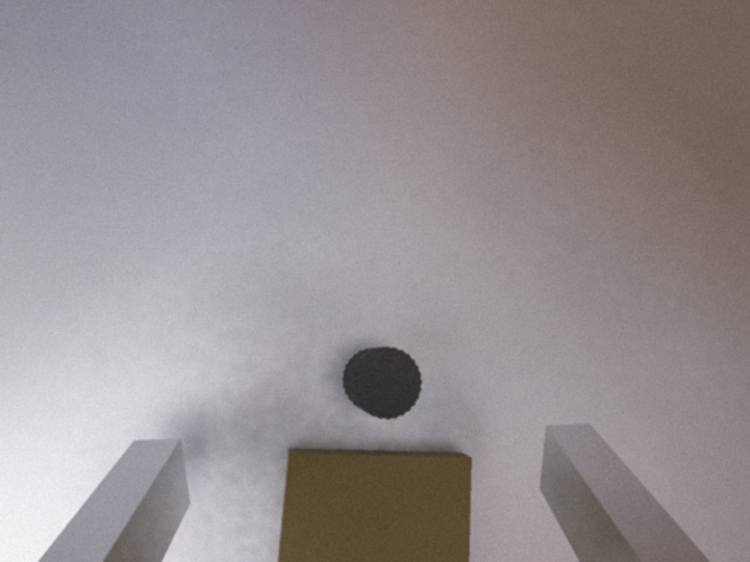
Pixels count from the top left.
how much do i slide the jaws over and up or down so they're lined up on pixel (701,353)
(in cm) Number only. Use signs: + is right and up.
(14.1, 0.2)

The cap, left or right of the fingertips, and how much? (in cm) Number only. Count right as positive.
0.5

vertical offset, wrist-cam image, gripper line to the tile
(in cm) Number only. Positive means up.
-2.5

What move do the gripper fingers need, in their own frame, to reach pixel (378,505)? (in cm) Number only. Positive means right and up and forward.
(0.4, -2.5, 1.2)

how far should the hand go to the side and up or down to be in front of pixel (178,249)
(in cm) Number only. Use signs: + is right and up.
(-6.1, 5.1)

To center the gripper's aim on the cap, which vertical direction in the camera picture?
up

